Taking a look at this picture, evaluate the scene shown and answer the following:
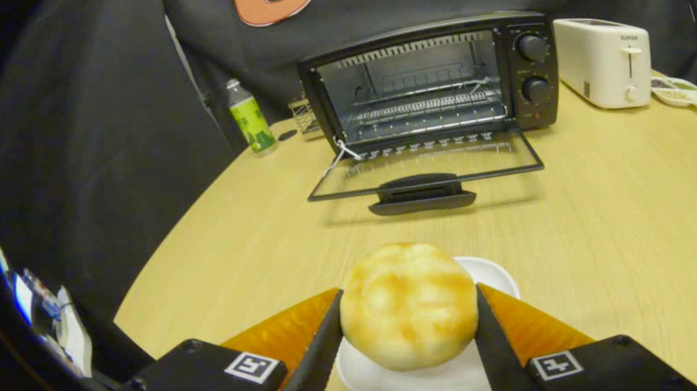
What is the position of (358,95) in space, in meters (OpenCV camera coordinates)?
(0.011, -0.201, 0.482)

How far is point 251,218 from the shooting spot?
424 mm

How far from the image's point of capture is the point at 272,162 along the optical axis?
578 mm

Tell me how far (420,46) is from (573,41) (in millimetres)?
293

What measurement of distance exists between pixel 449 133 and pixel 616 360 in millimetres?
349

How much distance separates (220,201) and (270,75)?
1.633 feet

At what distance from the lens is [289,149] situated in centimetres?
60.0

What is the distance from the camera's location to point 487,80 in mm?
393

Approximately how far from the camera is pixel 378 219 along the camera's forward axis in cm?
31.5

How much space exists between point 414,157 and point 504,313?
315mm

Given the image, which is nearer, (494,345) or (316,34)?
(494,345)

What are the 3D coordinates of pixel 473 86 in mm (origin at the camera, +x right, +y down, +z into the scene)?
(204, -215, 426)

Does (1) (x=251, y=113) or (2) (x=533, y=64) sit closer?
(2) (x=533, y=64)

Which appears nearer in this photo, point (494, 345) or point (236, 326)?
point (494, 345)

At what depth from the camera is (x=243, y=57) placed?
771mm

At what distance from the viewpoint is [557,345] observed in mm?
69

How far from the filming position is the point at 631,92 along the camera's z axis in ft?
0.812
